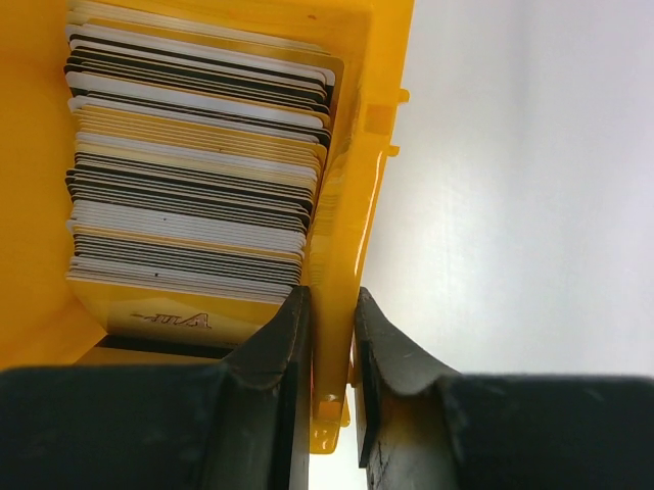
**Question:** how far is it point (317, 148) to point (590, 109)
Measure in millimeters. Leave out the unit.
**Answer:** 130

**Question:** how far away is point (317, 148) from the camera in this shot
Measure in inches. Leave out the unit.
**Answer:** 6.9

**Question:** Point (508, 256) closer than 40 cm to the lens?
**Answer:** yes

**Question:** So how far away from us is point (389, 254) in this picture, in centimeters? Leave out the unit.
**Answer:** 19.5

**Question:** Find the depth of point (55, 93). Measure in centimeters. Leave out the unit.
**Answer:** 16.0

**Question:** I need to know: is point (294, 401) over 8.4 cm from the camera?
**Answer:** no

